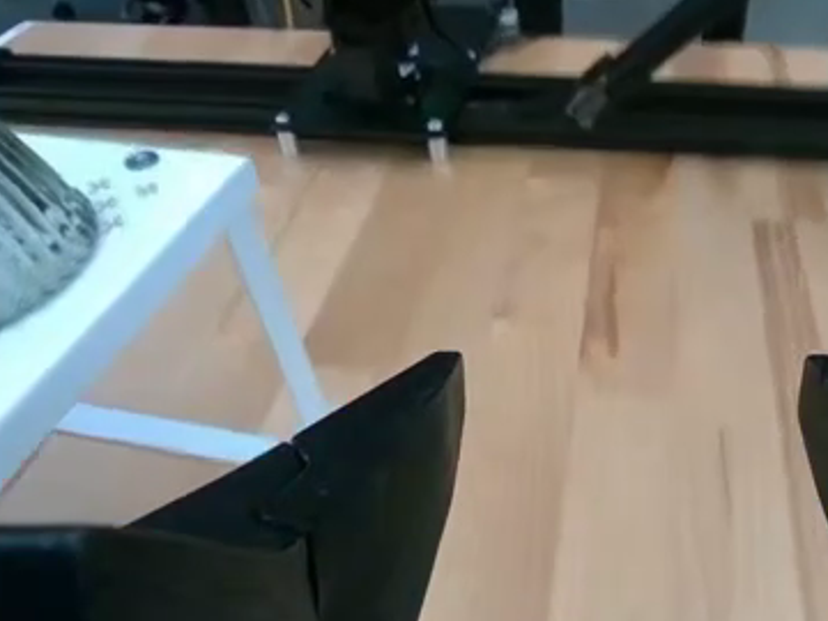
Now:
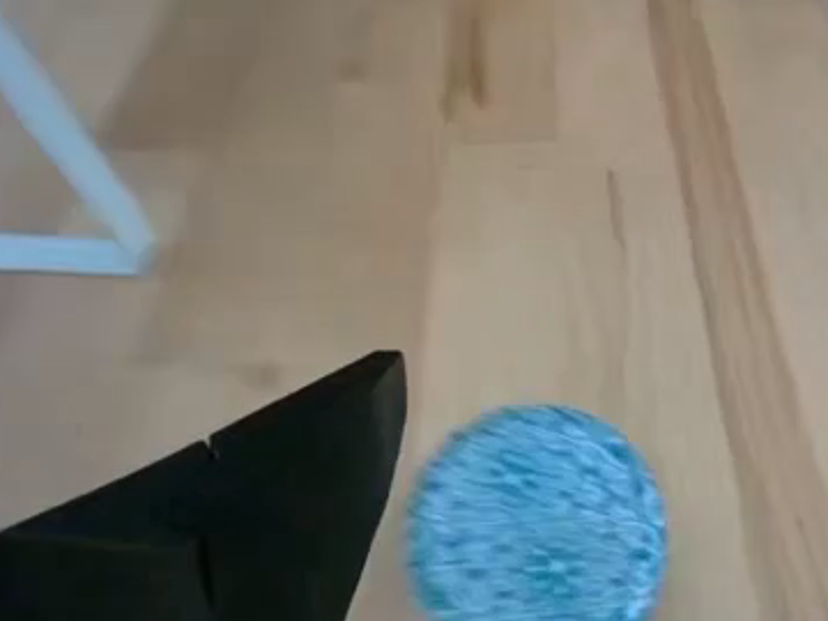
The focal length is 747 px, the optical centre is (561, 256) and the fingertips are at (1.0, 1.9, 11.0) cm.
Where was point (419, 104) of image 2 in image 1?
[561, 349]
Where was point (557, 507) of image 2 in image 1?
out of view
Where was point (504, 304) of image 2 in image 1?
[624, 549]
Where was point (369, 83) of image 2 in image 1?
[518, 323]
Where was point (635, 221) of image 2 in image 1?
[742, 480]
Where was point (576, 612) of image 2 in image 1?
out of view
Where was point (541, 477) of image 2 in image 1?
out of view
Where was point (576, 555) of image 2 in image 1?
out of view
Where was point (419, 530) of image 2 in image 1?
out of view
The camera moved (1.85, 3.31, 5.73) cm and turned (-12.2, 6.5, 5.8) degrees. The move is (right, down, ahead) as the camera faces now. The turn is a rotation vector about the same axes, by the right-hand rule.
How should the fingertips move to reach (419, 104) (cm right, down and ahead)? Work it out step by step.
Same point in image 1: (561, 349)
Lens distortion: small
With the camera's turn undone = (561, 349) rotated by (12.2, -6.5, -5.8) degrees = (477, 193)
Parallax in y = 193 - 104 = 89 px
Pixels from centre = 193 - 256 = -63 px
Depth = (focal length × move down - pixels from centre × move ahead) / parallax = (747 × 3.31 - (-63) × 5.73) / 89 = (2472.57 - (-360.99)) / 89 = 2833.56 / 89 = 31.8 cm
Right of the camera = (x - centre x) × depth / focal length = (419 - 561) × 31.8 / 747 = -6.0 cm
Down from the camera = (y - centre y) × depth / focal length = (104 - 256) × 31.8 / 747 = -6.5 cm
Offset = (right, down, depth) - fingertips = (-6.0, -6.5, 31.8) - (1.0, 1.9, 11.0) = (-7.0, -8.4, 20.8) cm
Would closing now pinch that exact spot? no
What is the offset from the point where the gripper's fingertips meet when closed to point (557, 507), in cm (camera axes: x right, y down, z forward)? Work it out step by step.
Same point in image 1: out of view, so can't triangulate
Estimated depth ≈ 17.3 cm
Right of the camera = (x - centre x) × depth / focal length = (557 - 561) × 17.3 / 747 = -0.1 cm
Down from the camera = (y - centre y) × depth / focal length = (507 - 256) × 17.3 / 747 = 5.8 cm
Offset = (right, down, depth) - fingertips = (-0.1, 5.8, 17.3) - (1.0, 1.9, 11.0) = (-1.1, 3.9, 6.3) cm
Would closing now pinch that exact spot? no
